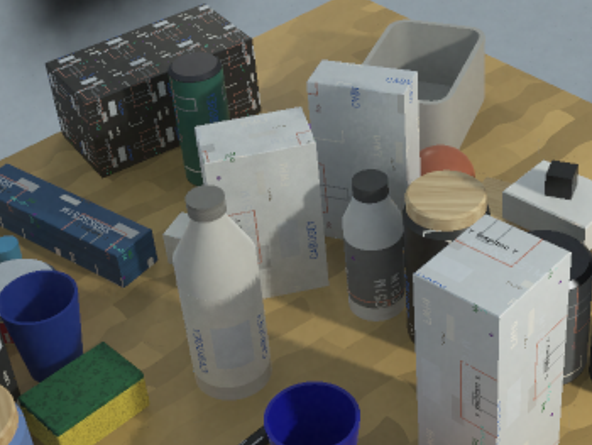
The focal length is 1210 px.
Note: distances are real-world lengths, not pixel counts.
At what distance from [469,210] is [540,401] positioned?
154 mm

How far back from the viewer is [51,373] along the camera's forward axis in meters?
1.018

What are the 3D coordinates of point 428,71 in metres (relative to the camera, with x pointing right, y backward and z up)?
(0.147, -1.338, 0.166)

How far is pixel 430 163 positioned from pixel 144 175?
0.313 m

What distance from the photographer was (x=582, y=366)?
98.0 centimetres

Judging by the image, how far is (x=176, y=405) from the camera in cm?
99.8

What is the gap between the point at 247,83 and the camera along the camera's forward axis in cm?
130.4

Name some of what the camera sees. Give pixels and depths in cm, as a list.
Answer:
- block (552, 210): 103.5 cm
- cup (315, 428): 92.0 cm
- box (66, 224): 113.9 cm
- can (197, 104): 116.4 cm

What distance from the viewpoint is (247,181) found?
3.313 feet

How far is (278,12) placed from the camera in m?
2.915

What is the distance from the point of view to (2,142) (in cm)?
256.9

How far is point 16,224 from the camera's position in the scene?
1187 mm

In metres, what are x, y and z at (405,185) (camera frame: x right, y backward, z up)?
(0.097, -1.079, 0.033)
